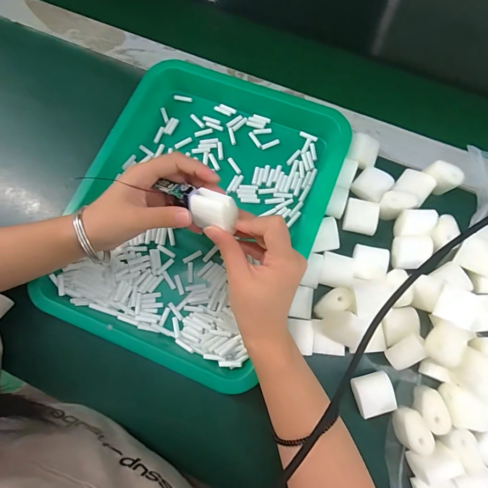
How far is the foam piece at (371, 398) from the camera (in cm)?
31.6
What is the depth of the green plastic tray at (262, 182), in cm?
36.0
